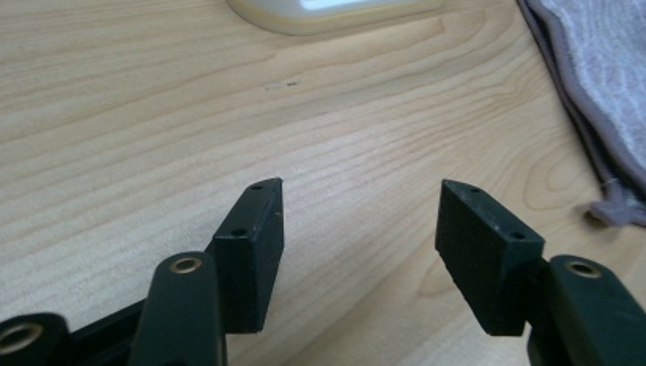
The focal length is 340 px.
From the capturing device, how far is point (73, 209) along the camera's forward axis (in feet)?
0.354

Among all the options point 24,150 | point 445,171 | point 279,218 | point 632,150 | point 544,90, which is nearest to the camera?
point 279,218

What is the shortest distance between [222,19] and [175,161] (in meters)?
0.094

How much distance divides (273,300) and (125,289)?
43 mm

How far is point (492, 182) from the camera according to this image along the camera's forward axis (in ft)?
0.524

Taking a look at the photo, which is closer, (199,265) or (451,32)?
(199,265)

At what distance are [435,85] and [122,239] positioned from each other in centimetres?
16.9

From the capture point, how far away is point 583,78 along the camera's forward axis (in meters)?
0.222

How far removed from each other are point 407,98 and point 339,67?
39mm

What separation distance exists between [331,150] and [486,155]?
0.267 feet

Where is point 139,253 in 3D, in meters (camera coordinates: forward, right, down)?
(0.105, -0.056, 0.022)

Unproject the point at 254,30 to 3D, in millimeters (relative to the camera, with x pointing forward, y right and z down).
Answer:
(180, -36, -80)

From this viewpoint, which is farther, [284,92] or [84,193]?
[284,92]

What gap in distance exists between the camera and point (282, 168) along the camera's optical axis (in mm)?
136

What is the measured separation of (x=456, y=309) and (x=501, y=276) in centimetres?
5.7

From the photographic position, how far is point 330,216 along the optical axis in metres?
0.128

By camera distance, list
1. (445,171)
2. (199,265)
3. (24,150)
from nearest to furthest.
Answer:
(199,265) → (24,150) → (445,171)

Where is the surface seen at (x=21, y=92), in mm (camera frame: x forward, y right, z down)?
(127, -111, -33)

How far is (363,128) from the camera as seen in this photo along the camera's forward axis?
0.522ft

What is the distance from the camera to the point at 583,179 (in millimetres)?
178

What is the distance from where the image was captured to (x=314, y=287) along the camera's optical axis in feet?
0.367

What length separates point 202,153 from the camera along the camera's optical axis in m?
0.131

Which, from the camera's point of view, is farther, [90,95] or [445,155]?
[445,155]
